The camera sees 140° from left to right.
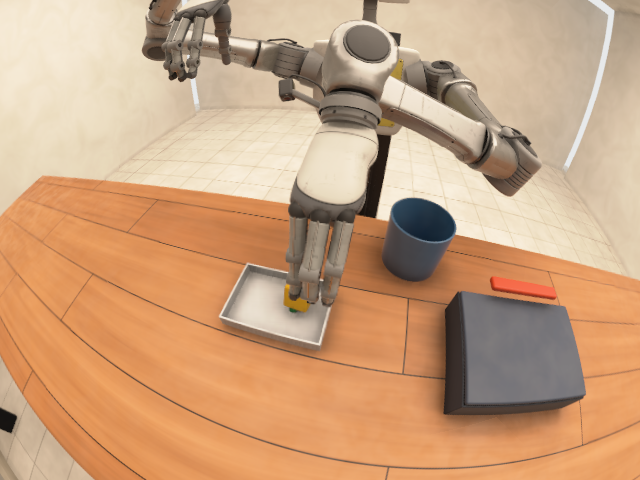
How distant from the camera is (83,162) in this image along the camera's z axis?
2000 mm

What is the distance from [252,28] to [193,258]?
4.125m

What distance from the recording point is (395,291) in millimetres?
382

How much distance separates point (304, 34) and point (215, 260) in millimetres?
3843

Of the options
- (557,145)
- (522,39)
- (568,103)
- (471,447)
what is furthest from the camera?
(557,145)

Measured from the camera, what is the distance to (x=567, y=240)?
1.798 meters

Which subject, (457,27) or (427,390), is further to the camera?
(457,27)

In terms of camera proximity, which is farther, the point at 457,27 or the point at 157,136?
the point at 157,136

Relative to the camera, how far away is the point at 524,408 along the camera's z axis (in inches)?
8.12

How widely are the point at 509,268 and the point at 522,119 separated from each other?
408.2 cm

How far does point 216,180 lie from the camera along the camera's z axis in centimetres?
225.2

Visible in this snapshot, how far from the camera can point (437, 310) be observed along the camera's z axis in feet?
1.168

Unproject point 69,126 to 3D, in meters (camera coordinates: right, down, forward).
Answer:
(-2.653, -1.202, 1.668)

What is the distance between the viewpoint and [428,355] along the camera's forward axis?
306mm

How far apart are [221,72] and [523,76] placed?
468.0 cm

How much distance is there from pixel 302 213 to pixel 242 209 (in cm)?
32.1

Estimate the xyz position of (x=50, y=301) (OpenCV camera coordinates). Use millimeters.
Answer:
(-544, 124, 316)

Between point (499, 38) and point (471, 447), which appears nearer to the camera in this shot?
point (471, 447)

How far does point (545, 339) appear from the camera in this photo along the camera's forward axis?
248 millimetres

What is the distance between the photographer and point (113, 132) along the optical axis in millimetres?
2313

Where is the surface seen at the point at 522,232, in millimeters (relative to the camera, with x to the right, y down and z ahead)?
(1807, -67, 1849)

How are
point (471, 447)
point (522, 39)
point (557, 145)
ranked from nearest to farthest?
point (471, 447) → point (522, 39) → point (557, 145)

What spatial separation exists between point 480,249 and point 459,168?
8.564 ft
